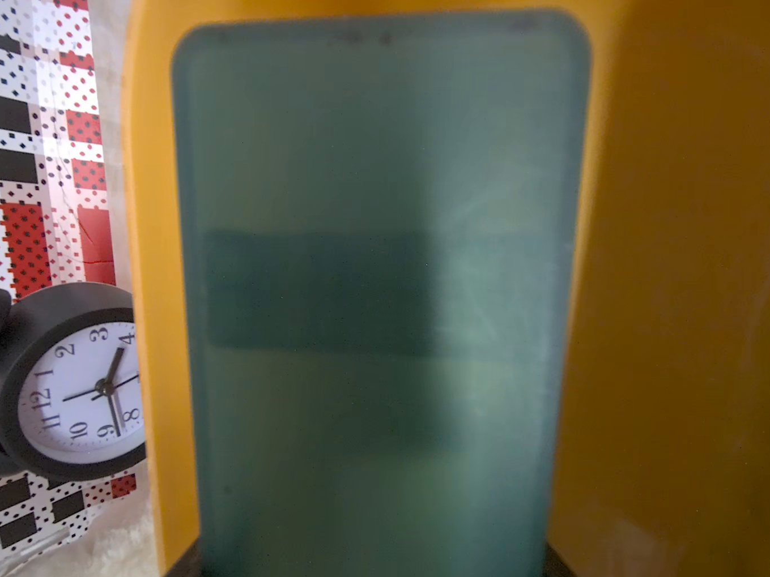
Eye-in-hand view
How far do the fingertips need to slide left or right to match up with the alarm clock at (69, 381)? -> My estimate is 13.9 cm left.
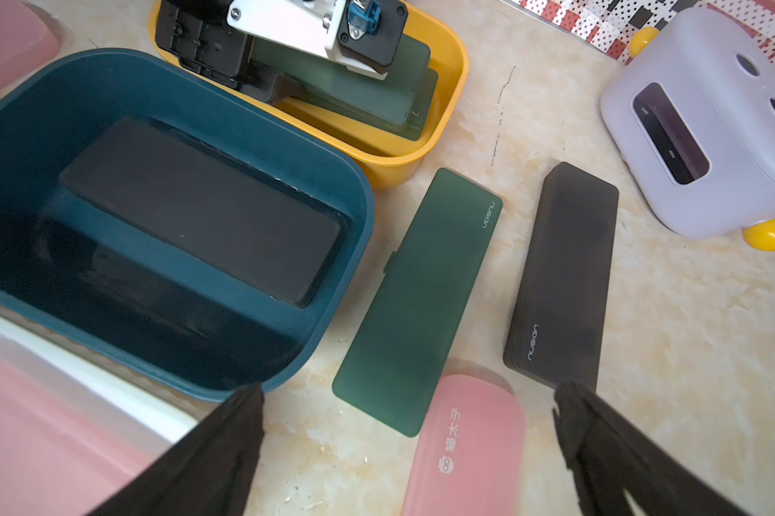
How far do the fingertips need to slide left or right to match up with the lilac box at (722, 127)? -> My estimate is 27.3 cm right.
